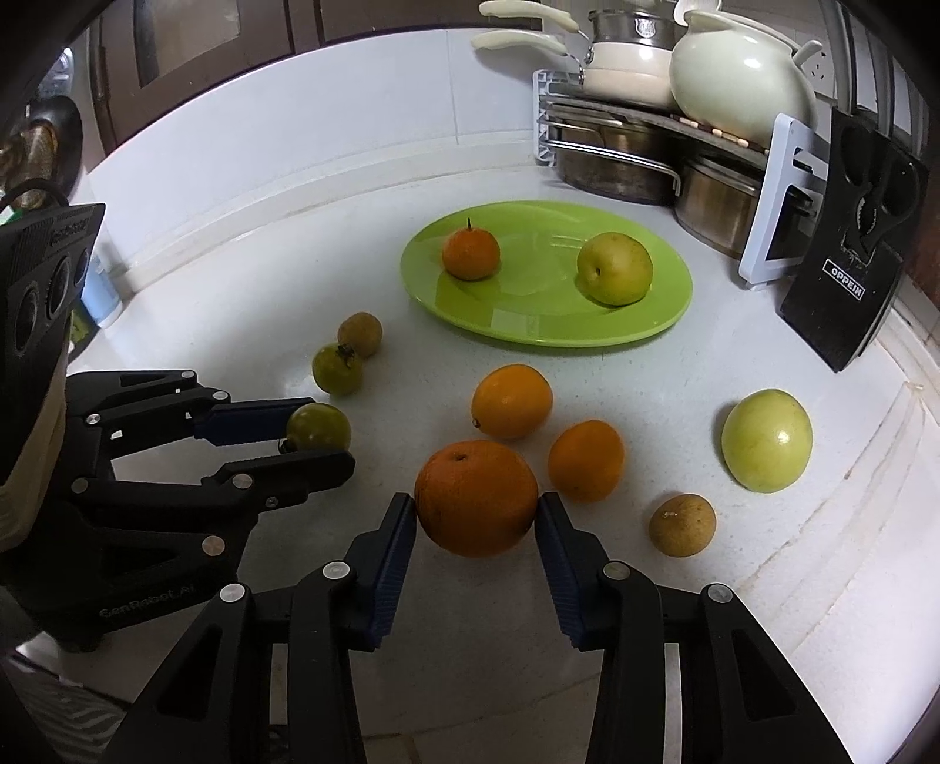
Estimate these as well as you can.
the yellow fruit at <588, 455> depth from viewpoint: 134 millimeters
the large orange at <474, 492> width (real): 39 millimeters
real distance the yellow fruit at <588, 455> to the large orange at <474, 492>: 53 millimeters
